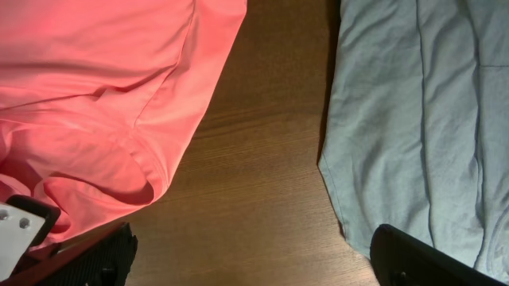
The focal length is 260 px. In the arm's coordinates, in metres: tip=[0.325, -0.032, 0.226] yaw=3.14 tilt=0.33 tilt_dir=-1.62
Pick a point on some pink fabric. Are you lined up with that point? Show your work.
Pink fabric: pixel (112, 63)
Spot straight below the gripper: (249, 152)
Offset right in the image ≈ -0.161 m
Offset up in the image ≈ 0.107 m
Image right, in the arm's axes = (cos(yaw), sin(yaw)) = (cos(3.14), sin(3.14)) = (-1.000, 0.002)
Image up, in the arm's axes = (-sin(yaw), cos(yaw)) = (-0.002, -1.000)
Move = offset right × image right + offset up × image up = -0.161 × (-1.000, 0.002) + 0.107 × (-0.002, -1.000) = (0.161, -0.107) m
Target = tip + move = (0.325, -0.032) + (0.161, -0.107) = (0.486, -0.139) m
Length of the move = √(0.161² + (-0.107)²) = 0.193 m
Lined up (within 0.02 m)? 0.193 ≥ 0.02, so no
